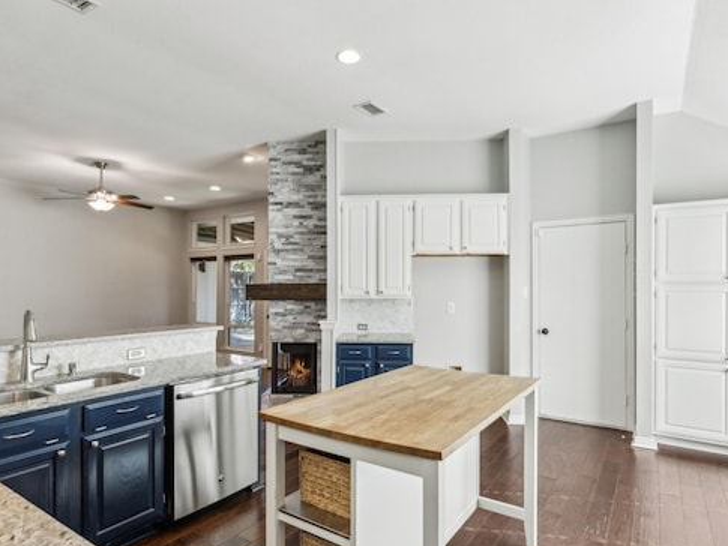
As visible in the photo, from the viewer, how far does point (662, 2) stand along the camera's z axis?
2503 mm

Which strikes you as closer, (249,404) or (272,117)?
(249,404)

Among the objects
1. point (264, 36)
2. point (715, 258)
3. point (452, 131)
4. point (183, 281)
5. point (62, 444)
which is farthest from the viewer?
point (183, 281)

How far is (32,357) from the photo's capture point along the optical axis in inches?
104

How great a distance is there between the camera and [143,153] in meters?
5.57

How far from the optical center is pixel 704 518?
2.61m

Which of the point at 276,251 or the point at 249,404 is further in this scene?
the point at 276,251

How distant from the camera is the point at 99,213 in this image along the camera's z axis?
320 inches

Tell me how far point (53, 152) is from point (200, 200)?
3020 millimetres

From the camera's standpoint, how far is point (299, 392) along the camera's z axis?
4922 mm

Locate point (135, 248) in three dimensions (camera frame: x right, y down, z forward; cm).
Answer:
(-433, -47, 864)

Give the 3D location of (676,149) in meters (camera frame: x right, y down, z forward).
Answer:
(2.94, -1.16, 4.05)

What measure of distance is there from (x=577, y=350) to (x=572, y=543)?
2.44 metres

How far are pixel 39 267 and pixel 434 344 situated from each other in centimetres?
645

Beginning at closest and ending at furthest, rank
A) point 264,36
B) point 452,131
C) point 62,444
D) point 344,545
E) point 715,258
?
1. point 344,545
2. point 62,444
3. point 264,36
4. point 715,258
5. point 452,131

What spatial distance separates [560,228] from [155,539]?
431cm

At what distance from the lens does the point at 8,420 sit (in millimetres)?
2061

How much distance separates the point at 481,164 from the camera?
487 centimetres

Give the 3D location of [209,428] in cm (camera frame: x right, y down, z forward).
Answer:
(-96, 98, 280)

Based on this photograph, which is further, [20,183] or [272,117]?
[20,183]

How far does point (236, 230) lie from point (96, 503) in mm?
6889

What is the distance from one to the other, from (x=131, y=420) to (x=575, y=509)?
2.74 metres

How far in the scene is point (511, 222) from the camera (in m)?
4.48
